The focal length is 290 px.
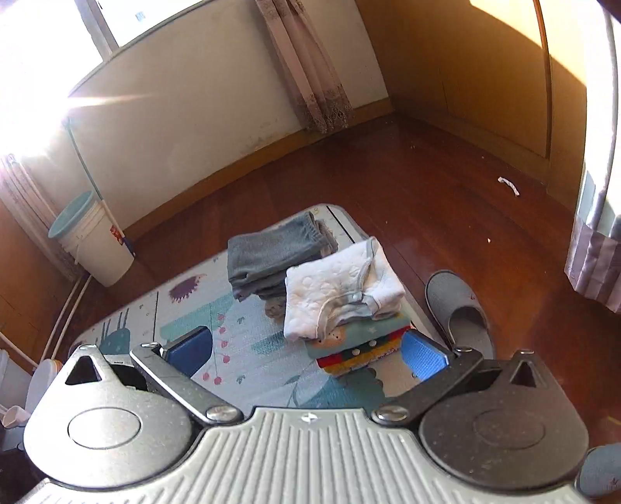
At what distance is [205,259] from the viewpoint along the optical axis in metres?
1.071

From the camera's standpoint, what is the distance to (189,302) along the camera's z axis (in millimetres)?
921

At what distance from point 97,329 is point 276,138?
52.09 inches

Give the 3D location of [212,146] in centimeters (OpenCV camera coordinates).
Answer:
(-50.2, -61.6, 140.2)

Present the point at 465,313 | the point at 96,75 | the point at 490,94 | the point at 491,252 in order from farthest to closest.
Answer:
1. the point at 96,75
2. the point at 490,94
3. the point at 491,252
4. the point at 465,313

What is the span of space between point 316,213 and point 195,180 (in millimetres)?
865

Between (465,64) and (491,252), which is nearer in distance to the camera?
(491,252)

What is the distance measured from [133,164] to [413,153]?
4.666 ft

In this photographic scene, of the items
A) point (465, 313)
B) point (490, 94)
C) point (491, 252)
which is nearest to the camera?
point (465, 313)

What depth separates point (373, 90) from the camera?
137.2cm

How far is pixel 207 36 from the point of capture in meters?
1.026

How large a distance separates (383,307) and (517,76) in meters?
0.815

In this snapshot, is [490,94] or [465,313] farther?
[490,94]

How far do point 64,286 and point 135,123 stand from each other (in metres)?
1.146

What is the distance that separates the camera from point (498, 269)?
593 millimetres

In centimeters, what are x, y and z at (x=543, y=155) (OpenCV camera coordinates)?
(74.3, -33.4, 63.4)

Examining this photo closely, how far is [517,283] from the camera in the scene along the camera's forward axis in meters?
0.545

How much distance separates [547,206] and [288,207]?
0.933m

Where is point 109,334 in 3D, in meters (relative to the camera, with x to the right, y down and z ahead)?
(-0.820, 0.303, 0.972)

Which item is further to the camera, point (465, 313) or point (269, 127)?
point (269, 127)

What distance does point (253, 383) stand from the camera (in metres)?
0.627

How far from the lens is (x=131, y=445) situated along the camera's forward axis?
38 mm

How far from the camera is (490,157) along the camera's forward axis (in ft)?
2.956
